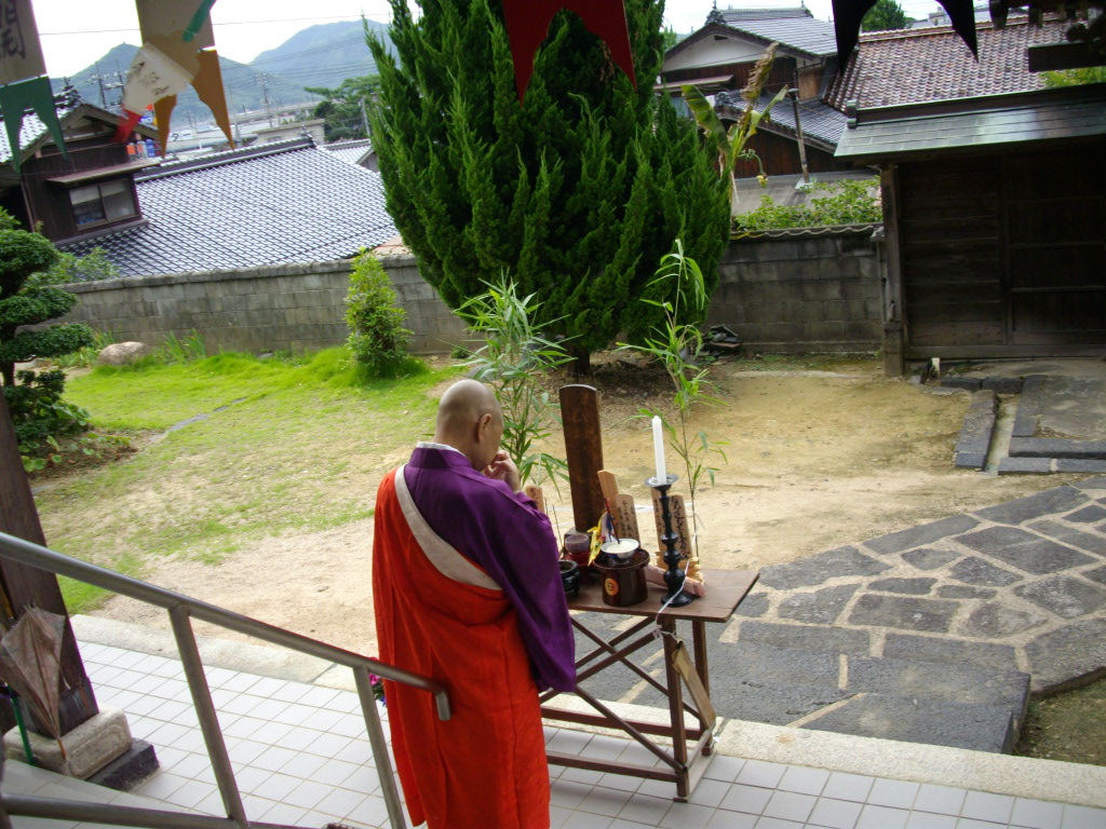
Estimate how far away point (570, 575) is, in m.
3.820
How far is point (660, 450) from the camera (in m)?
3.576
